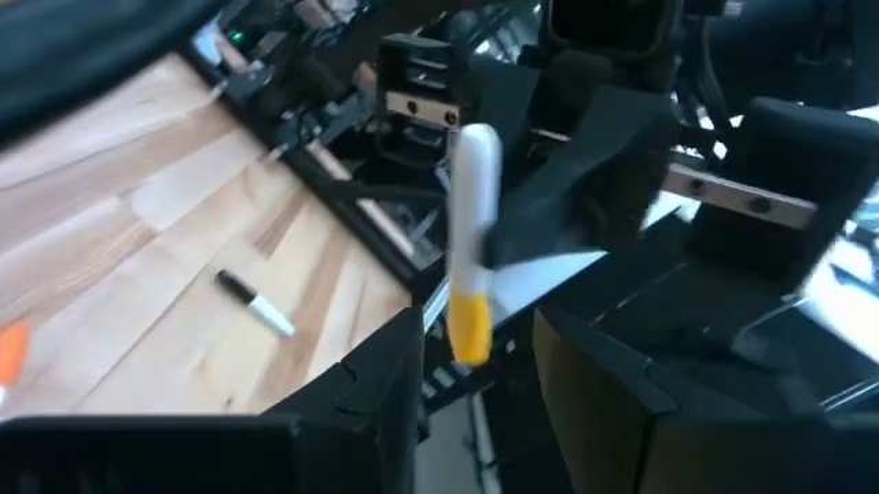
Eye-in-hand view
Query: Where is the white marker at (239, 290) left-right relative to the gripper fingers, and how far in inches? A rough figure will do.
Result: 8 inches to the left.
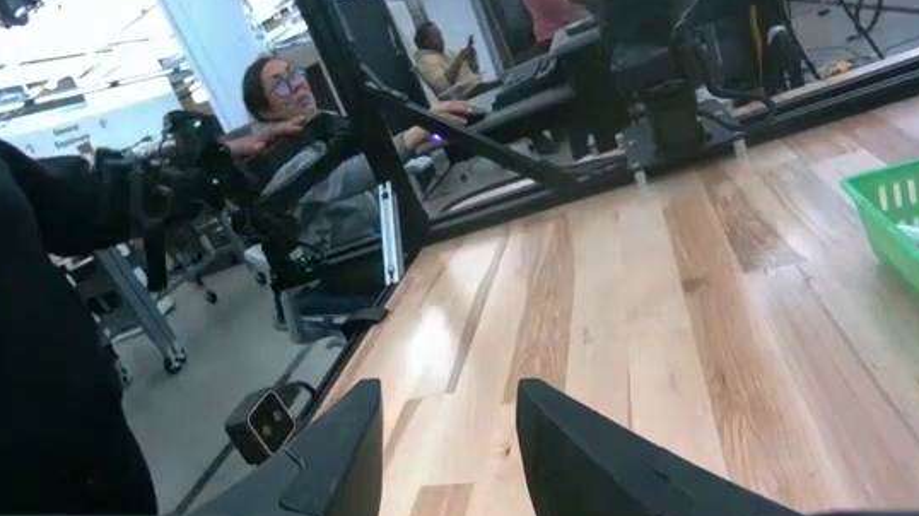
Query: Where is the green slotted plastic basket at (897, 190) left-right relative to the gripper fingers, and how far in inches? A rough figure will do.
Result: 12 inches to the right.
